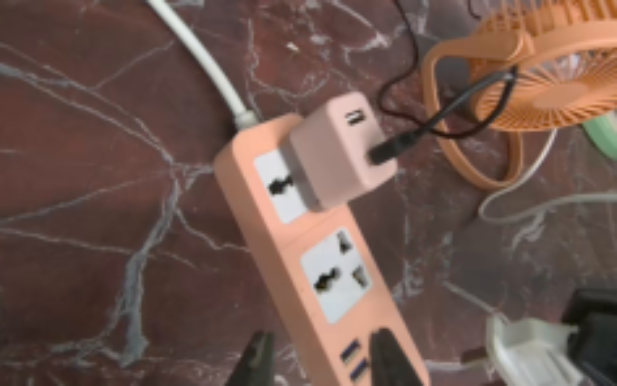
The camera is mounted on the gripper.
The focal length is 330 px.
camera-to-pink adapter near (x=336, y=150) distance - 13.9 centimetres.
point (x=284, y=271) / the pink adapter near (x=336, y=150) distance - 6.0 centimetres.
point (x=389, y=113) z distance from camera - 26.7 centimetres.
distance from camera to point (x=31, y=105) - 14.8 centimetres.
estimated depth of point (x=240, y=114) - 18.4 centimetres.
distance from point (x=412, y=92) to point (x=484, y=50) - 6.5 centimetres.
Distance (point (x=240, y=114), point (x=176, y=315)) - 9.8 centimetres.
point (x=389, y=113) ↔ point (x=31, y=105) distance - 22.5 centimetres.
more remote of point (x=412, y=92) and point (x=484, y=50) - Point (x=412, y=92).
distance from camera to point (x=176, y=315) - 16.1 centimetres.
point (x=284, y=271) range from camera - 16.2 centimetres.
